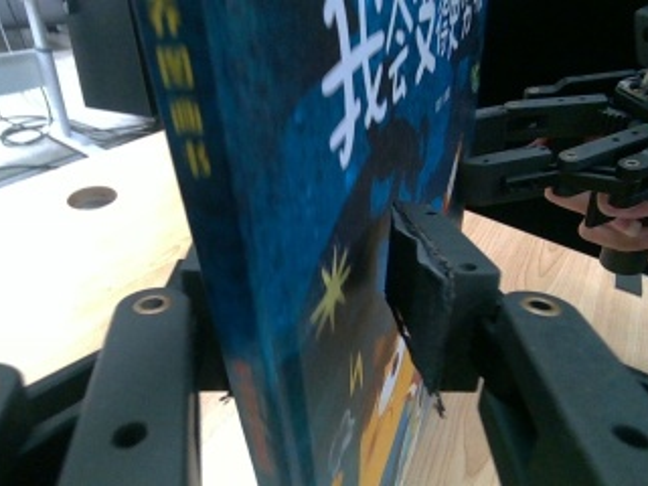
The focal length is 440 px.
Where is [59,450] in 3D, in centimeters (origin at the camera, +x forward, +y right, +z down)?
(5.7, -3.6, 2.8)

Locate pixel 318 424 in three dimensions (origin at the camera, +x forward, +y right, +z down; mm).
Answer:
(89, -1, 37)

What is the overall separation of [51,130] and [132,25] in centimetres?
72.5

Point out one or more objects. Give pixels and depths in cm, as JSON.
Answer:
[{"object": "book", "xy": [300, 201], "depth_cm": 6.9}]

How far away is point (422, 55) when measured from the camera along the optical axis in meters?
0.122

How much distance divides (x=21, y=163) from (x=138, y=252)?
5.612ft

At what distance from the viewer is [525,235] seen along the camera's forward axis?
460 mm

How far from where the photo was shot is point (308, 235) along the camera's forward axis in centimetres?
7.3

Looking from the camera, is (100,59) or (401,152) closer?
(401,152)

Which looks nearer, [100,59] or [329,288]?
[329,288]

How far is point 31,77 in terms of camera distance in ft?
5.469

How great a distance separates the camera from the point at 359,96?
0.273 feet

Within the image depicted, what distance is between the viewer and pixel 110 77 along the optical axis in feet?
5.798

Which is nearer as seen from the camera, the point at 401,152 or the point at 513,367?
the point at 513,367

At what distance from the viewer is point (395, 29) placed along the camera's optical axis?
0.317 feet

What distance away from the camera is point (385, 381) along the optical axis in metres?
0.144

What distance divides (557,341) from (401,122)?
2.60 inches

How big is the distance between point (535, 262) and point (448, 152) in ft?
0.929
